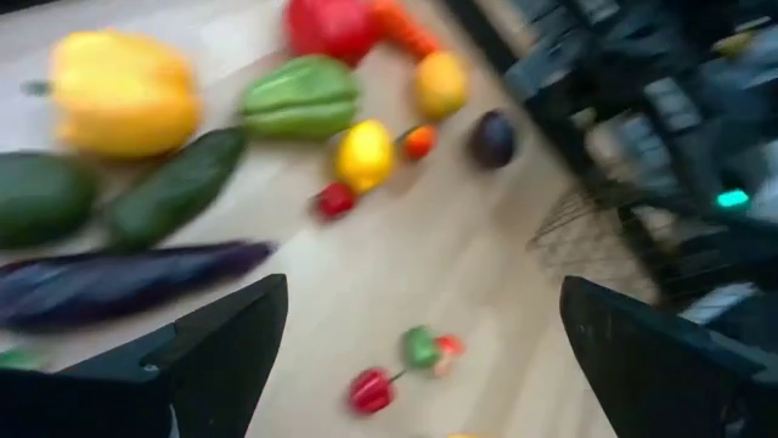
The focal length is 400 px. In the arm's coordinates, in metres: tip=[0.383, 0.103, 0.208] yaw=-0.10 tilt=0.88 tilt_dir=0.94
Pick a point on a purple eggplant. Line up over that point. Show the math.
Purple eggplant: pixel (77, 290)
Where the gripper would land: (249, 346)
Gap right in the image ≈ -0.104 m
Gap up in the image ≈ 0.022 m
Image right, in the arm's axes = (cos(yaw), sin(yaw)) = (cos(-0.10), sin(-0.10)) = (0.995, -0.100)
Image up, in the arm's axes = (-sin(yaw), cos(yaw)) = (0.100, 0.995)
Move = gap right × image right + gap up × image up = -0.104 × (0.995, -0.100) + 0.022 × (0.100, 0.995) = (-0.101, 0.032) m
Goal = tip + move = (0.383, 0.103) + (-0.101, 0.032) = (0.282, 0.135) m
Distance to move = √((-0.101)² + 0.032²) = 0.106 m
Lined up already (within 0.02 m)? 0.106 ≥ 0.02, so no
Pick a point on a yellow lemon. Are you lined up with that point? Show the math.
Yellow lemon: pixel (441, 74)
Where the gripper would land: (249, 346)
Gap right in the image ≈ 0.163 m
Gap up in the image ≈ 0.295 m
Image right, in the arm's axes = (cos(yaw), sin(yaw)) = (cos(-0.10), sin(-0.10)) = (0.995, -0.100)
Image up, in the arm's axes = (-sin(yaw), cos(yaw)) = (0.100, 0.995)
Move = gap right × image right + gap up × image up = 0.163 × (0.995, -0.100) + 0.295 × (0.100, 0.995) = (0.192, 0.277) m
Goal = tip + move = (0.383, 0.103) + (0.192, 0.277) = (0.575, 0.380) m
Distance to move = √(0.192² + 0.277²) = 0.337 m
Lined up (within 0.02 m)? 0.337 ≥ 0.02, so no
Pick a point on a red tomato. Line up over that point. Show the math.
Red tomato: pixel (331, 26)
Where the gripper would land: (249, 346)
Gap right in the image ≈ 0.024 m
Gap up in the image ≈ 0.272 m
Image right, in the arm's axes = (cos(yaw), sin(yaw)) = (cos(-0.10), sin(-0.10)) = (0.995, -0.100)
Image up, in the arm's axes = (-sin(yaw), cos(yaw)) = (0.100, 0.995)
Move = gap right × image right + gap up × image up = 0.024 × (0.995, -0.100) + 0.272 × (0.100, 0.995) = (0.051, 0.268) m
Goal = tip + move = (0.383, 0.103) + (0.051, 0.268) = (0.434, 0.371) m
Distance to move = √(0.051² + 0.268²) = 0.273 m
Lined up already (within 0.02 m)? 0.273 ≥ 0.02, so no
